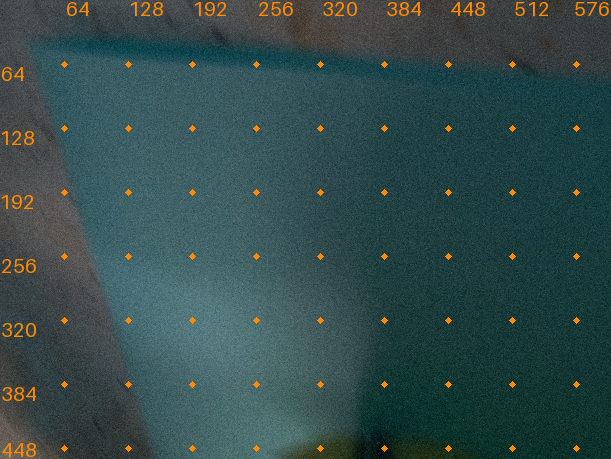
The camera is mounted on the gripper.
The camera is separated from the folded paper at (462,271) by 6.9 cm.
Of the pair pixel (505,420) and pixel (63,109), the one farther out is pixel (63,109).
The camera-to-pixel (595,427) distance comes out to 6.6 cm.
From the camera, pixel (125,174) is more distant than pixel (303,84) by 2.9 cm.
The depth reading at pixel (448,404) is 7.9 cm.
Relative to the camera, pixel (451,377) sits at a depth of 7.6 cm.
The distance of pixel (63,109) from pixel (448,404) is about 7.4 cm.
